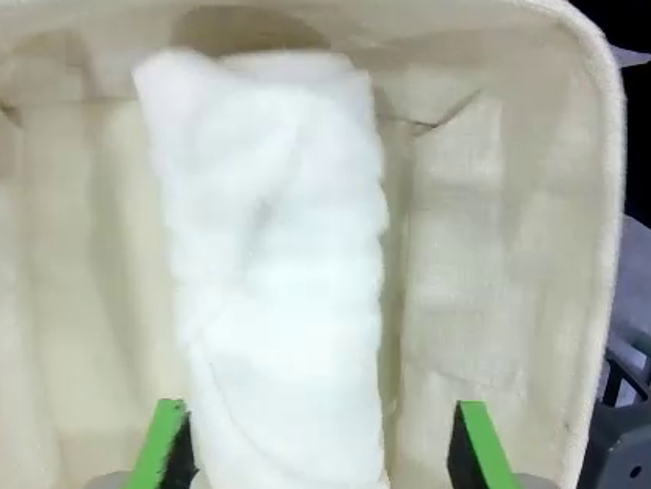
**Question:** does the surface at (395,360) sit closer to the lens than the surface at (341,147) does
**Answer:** nope

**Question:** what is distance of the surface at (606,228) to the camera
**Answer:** around 6.8 in

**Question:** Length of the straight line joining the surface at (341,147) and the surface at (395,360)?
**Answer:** around 5.7 in

